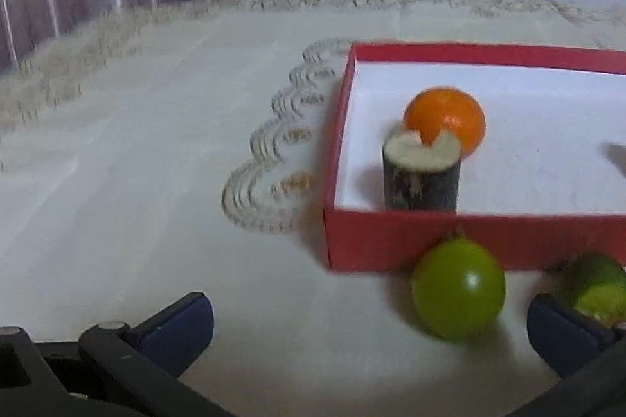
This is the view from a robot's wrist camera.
toward the red tray at (550, 189), the camera-relative depth direction for the green tomato at (457, 284): farther
Relative to the shallow red-walled cardboard tray at (364, 241), the red tray at (550, 189) is, in the camera's directions, 9cm right, 2cm up and 5cm forward.
The green tomato at (457, 284) is the target; the vertical direction the red tray at (550, 189) needs to travel in the image is down.
the way the green tomato at (457, 284) has to move sideways to be horizontally centred in the shot: left.
